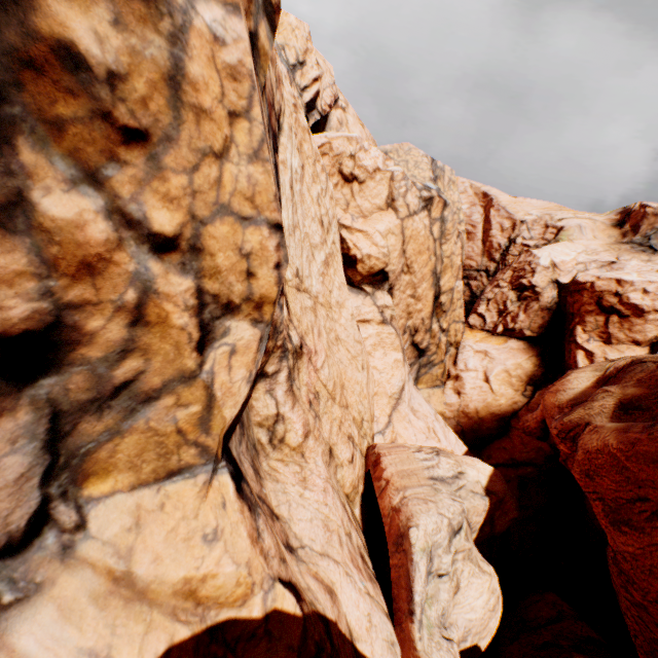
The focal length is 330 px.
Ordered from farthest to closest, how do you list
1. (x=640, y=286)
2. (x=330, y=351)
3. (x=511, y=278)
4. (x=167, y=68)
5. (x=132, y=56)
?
1. (x=511, y=278)
2. (x=640, y=286)
3. (x=330, y=351)
4. (x=167, y=68)
5. (x=132, y=56)

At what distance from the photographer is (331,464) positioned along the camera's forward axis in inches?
504

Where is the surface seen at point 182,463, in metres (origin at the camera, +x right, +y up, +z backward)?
(-3.09, -2.83, -6.95)

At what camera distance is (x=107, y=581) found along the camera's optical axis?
5.83 metres

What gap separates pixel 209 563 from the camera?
21.7 feet

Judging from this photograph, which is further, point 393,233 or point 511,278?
point 511,278

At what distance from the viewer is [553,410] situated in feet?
58.4

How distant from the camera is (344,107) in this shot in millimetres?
25312

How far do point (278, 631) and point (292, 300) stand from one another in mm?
9431

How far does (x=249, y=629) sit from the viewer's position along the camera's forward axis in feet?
21.2

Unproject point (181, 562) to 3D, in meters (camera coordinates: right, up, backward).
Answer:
(-2.88, -4.56, -6.41)

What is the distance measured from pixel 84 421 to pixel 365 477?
42.8 feet

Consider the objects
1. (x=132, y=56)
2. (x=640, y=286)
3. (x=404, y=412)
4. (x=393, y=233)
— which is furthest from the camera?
(x=640, y=286)

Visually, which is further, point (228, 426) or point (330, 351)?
point (330, 351)

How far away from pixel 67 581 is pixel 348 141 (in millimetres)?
22758

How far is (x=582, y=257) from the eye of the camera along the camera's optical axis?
32.8m

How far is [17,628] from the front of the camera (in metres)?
5.10

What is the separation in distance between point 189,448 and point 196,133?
19.9ft

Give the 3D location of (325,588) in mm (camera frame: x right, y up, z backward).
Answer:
(-92, -6658, -8438)

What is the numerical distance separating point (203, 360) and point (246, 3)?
23.9ft

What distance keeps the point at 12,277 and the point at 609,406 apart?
19.1 m

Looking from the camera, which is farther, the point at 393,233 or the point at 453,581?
the point at 393,233

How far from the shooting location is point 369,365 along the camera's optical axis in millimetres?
19484
